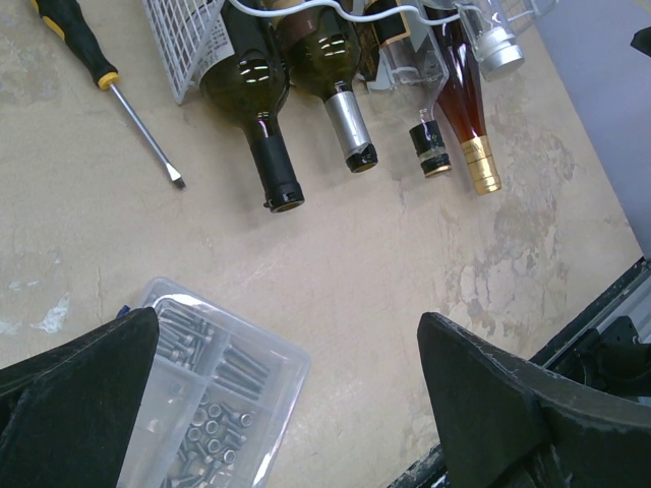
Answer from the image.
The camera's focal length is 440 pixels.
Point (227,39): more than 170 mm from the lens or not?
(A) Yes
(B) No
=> (A) Yes
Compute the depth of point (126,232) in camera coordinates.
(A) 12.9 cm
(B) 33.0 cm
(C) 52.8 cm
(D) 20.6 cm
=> (B) 33.0 cm
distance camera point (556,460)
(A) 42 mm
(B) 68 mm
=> (B) 68 mm
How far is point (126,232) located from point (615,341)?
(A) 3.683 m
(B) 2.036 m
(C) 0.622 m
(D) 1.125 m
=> (C) 0.622 m
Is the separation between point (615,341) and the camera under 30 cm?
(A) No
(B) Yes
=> (A) No
